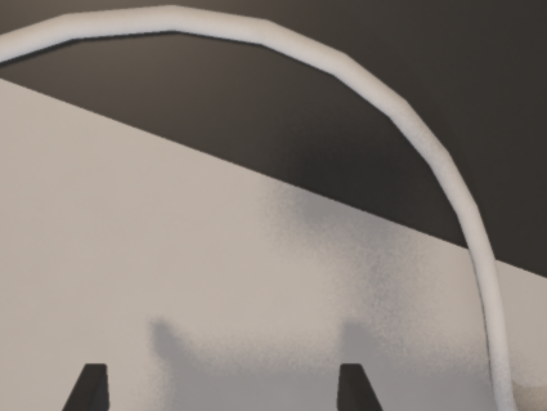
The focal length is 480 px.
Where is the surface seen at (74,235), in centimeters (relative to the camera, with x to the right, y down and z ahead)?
(-6.0, 0.9, 14.1)

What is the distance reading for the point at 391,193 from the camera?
14.8cm

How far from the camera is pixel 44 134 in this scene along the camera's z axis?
13.2 cm

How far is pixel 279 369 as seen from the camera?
0.161 meters

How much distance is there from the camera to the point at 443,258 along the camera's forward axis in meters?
0.155

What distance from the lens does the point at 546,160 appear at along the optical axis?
0.150m

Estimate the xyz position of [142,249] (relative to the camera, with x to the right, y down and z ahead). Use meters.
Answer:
(-0.040, 0.013, 0.144)

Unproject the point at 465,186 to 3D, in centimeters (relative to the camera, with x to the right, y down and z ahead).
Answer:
(5.4, -0.5, 14.3)

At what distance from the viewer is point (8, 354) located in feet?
0.491

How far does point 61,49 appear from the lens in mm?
127

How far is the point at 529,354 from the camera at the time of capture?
16.8cm

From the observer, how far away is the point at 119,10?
0.121 m
